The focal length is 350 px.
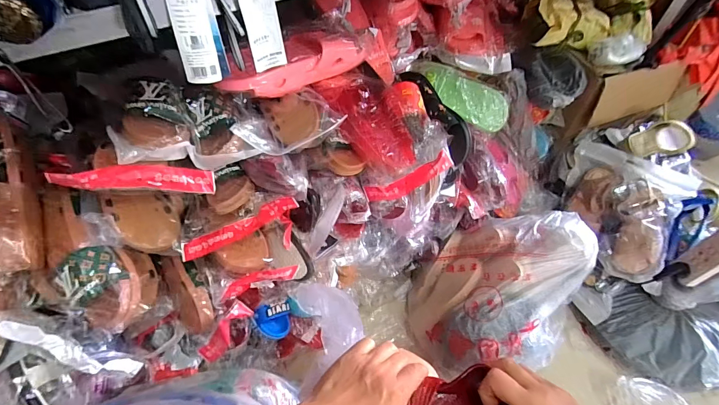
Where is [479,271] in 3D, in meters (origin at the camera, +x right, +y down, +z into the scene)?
(0.277, 0.158, 0.811)

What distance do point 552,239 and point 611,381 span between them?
41.1 cm

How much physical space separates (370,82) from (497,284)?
0.51m

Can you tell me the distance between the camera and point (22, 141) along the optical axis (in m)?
0.53

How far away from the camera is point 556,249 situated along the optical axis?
2.553ft

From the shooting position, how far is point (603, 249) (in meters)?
0.87

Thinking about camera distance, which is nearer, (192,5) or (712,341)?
(192,5)

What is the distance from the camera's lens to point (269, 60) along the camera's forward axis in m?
0.45

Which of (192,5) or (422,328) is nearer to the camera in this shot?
(192,5)

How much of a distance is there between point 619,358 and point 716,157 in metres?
0.95

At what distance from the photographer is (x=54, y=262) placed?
486 mm

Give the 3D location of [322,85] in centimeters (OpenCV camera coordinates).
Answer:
(-7.0, -22.0, 66.5)

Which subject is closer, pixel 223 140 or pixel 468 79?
pixel 223 140

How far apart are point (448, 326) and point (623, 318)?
1.531 ft

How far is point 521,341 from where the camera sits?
74.4 cm

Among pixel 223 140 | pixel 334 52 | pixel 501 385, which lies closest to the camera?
pixel 501 385

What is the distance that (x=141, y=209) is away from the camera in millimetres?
573

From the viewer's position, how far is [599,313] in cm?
89.1

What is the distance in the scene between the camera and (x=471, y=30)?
2.825ft

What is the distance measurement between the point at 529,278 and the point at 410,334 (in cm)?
31.9

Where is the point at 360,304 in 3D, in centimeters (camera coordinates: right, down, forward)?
(0.2, 26.3, 90.9)

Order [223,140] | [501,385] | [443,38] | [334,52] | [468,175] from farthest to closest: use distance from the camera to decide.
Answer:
[443,38] > [468,175] > [334,52] > [223,140] > [501,385]

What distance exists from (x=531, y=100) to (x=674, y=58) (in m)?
0.36
